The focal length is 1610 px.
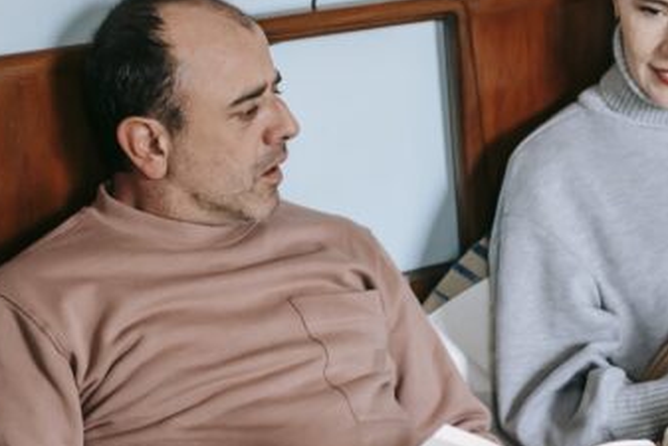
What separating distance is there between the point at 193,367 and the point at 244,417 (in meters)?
0.08

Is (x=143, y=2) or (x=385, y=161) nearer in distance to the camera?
(x=143, y=2)

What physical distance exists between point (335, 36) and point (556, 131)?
12.8 inches

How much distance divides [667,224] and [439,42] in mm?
394

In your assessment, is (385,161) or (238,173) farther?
(385,161)

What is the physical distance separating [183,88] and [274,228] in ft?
0.67

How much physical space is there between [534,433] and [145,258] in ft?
1.85

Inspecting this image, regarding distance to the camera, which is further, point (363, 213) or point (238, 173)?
point (363, 213)

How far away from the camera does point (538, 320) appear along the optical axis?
6.76 ft

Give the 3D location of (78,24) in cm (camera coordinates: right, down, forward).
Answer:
(-30, -24, 191)

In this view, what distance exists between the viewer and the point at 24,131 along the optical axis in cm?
186

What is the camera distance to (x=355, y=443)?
1.83 meters

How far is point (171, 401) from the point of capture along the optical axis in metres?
1.77

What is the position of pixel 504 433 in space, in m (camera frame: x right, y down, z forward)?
(0.22, 0.27, 2.09)

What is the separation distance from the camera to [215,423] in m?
1.78

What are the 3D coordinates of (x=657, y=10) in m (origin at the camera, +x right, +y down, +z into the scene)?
(0.43, -0.28, 2.14)

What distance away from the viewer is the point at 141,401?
1.76 m

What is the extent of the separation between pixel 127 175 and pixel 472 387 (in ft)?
1.84

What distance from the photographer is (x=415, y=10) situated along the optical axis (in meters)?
2.10

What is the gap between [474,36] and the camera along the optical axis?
217 cm

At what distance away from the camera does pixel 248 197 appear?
1.84m
